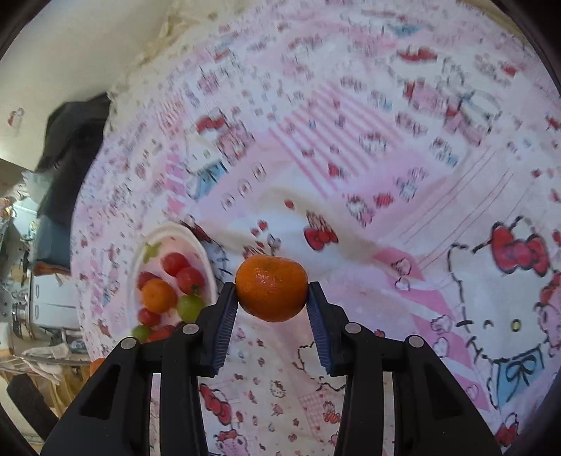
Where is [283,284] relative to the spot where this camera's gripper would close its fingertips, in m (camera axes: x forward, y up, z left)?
(-0.024, 0.011, -0.005)

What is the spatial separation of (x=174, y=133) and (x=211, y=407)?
0.411m

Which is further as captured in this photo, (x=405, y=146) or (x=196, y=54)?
(x=196, y=54)

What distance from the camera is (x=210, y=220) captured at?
0.705 ft

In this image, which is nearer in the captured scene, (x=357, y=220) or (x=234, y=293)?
(x=234, y=293)

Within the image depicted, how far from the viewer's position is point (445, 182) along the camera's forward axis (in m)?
0.111

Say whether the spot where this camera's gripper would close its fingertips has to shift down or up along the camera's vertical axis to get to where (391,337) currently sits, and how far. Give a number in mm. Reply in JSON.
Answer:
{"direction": "down", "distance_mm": 29}

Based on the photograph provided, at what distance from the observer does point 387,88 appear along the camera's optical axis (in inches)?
5.58

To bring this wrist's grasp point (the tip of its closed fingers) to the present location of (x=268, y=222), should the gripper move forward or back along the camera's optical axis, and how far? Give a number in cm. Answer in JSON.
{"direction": "forward", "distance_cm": 5.4}

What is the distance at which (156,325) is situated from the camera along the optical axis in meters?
0.253

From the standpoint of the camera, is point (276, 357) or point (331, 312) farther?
point (276, 357)

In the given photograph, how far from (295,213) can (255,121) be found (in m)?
0.121

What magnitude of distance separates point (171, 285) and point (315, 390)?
216mm

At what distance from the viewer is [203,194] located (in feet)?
0.772

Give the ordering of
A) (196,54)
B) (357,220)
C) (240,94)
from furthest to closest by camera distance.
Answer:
(196,54), (240,94), (357,220)

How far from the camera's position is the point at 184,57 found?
49.1 cm

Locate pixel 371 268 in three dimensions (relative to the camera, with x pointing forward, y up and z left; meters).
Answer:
(0.139, -0.024, -0.070)

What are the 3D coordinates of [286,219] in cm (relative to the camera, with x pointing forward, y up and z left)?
(17.5, 1.2, -1.2)

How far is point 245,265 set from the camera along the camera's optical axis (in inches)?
4.60

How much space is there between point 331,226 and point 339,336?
9.5 cm

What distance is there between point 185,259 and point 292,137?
0.179 m

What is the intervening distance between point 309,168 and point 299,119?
0.058 m

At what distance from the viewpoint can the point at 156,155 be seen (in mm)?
340

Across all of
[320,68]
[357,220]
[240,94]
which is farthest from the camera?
[240,94]

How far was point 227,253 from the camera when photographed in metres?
0.216

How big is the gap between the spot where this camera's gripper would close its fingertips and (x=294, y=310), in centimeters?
2.4

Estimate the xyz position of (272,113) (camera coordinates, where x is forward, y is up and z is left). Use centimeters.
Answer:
(20.4, 12.7, -0.1)
